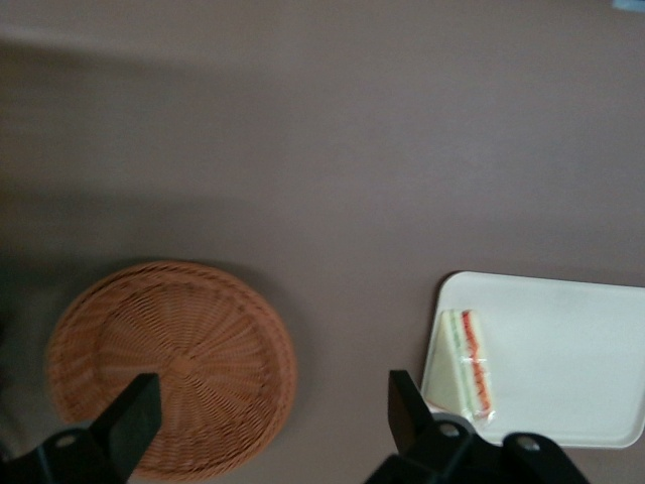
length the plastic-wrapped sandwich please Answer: 5.4 in
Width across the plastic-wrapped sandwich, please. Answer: 3.1 in
